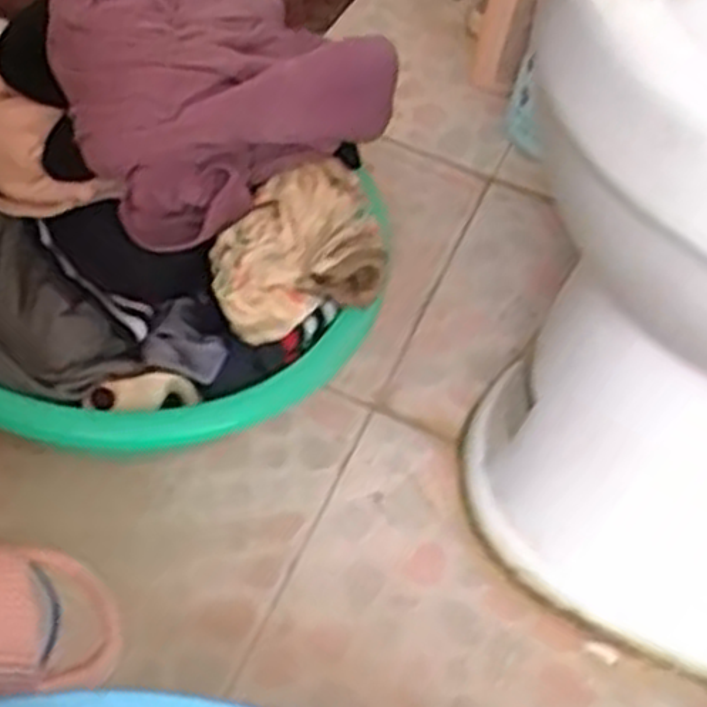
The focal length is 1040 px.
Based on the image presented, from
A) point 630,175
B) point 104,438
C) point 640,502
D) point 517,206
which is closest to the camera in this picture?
point 630,175

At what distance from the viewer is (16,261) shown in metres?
0.653

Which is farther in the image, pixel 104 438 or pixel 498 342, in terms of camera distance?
pixel 498 342

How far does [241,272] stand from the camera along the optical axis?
0.643 metres

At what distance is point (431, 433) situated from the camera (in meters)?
0.782

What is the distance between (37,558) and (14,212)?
223 mm

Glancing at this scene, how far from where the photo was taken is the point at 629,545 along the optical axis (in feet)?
2.256

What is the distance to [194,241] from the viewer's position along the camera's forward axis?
643 mm

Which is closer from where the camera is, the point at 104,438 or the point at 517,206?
the point at 104,438

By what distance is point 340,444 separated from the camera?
2.498 feet

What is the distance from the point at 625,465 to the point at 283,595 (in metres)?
0.234

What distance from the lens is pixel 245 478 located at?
73.5 centimetres

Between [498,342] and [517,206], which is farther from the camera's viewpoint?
[517,206]

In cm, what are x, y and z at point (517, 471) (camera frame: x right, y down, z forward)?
(11.2, 8.1, 72.2)

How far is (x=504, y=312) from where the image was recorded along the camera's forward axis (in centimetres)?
88.9

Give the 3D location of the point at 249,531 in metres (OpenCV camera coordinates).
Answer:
(-0.071, 0.122, 0.711)

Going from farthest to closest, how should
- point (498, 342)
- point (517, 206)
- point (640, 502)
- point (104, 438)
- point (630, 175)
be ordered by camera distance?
point (517, 206), point (498, 342), point (640, 502), point (104, 438), point (630, 175)

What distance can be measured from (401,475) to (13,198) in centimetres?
32.9

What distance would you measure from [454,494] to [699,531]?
6.59 inches

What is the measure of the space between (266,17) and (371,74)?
85 millimetres

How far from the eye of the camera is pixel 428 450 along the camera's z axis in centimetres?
77.1

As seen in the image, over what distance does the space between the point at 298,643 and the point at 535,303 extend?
37.0 cm

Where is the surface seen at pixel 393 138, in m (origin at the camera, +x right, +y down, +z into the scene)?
(0.038, -0.207, 1.000)
